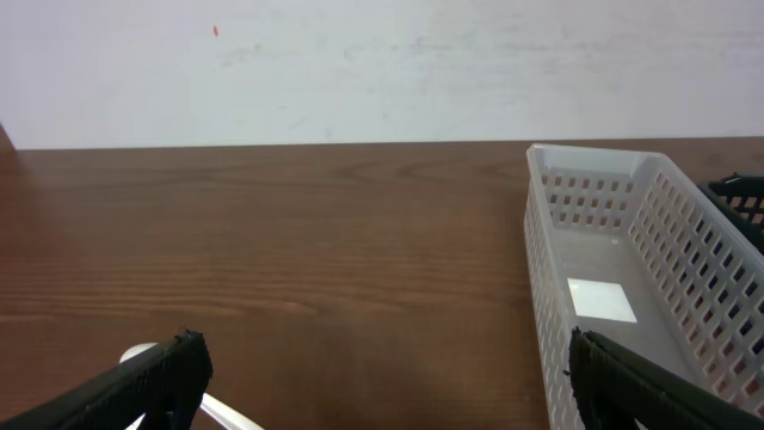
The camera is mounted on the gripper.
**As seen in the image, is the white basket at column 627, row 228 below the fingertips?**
No.

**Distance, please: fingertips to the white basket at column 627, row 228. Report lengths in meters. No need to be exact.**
0.38

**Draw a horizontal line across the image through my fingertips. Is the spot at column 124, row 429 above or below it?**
Below.

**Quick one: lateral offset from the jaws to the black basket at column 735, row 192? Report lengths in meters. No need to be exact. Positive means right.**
+0.30

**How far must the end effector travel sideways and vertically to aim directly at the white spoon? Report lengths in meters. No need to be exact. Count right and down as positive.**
-0.11, +0.15

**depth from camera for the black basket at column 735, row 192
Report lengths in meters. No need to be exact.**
0.33

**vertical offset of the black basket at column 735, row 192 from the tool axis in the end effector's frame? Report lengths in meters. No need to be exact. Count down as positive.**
+0.06

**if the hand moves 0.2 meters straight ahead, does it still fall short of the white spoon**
No.

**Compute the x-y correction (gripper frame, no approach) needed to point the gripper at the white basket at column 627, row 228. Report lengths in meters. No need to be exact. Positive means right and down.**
+0.24, +0.11

